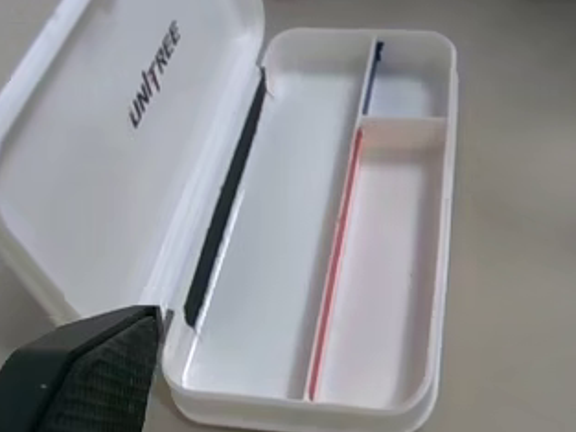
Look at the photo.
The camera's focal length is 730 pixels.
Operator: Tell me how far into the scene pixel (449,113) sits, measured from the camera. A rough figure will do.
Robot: 30 centimetres
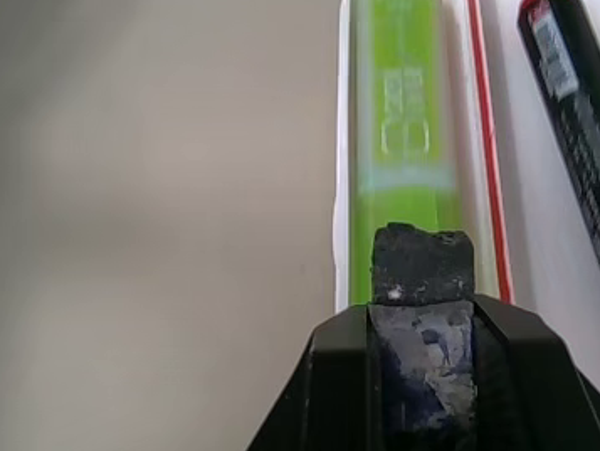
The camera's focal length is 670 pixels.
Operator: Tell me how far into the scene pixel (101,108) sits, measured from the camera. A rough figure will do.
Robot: 21 centimetres
